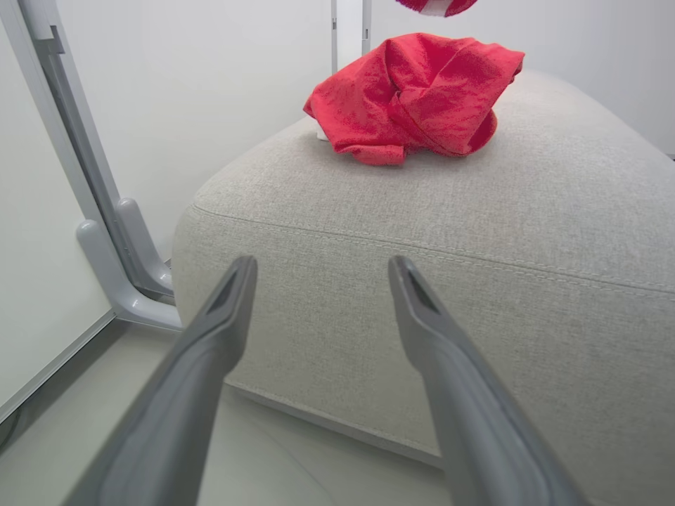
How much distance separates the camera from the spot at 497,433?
57 mm

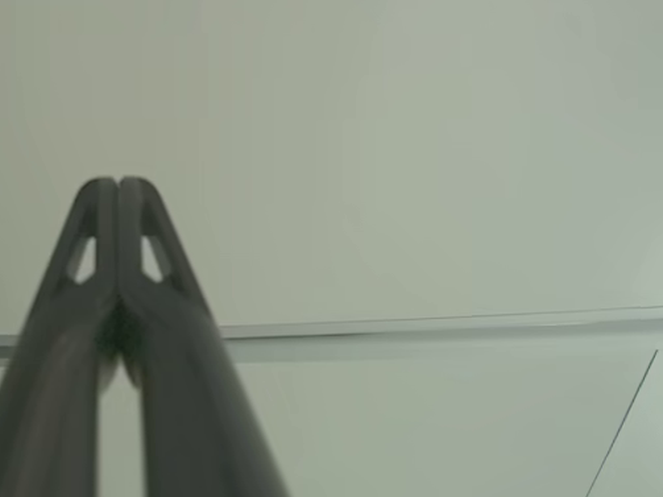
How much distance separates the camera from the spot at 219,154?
732 mm

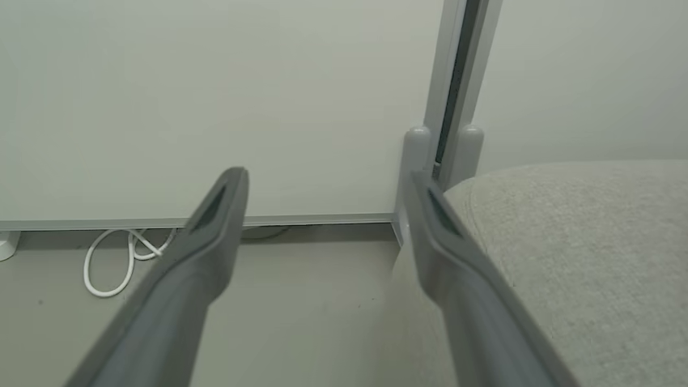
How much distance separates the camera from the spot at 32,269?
628 mm

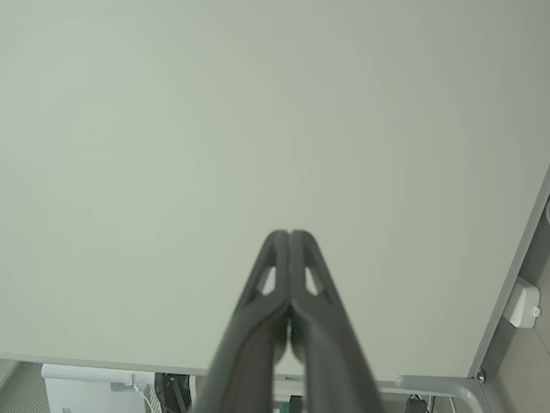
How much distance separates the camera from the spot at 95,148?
707 mm

